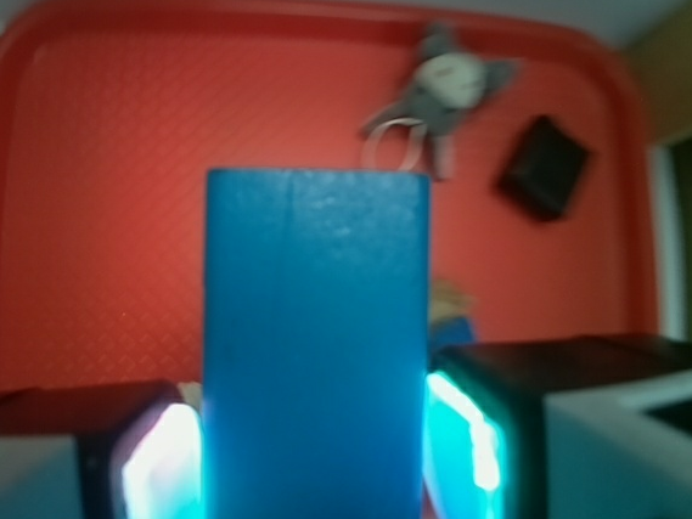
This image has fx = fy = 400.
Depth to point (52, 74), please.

0.202 m

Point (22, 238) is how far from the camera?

0.193 m

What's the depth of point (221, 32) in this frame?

0.219 m

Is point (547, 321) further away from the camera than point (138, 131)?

yes

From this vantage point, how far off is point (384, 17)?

0.223 m

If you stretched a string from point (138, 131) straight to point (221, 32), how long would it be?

0.074 m

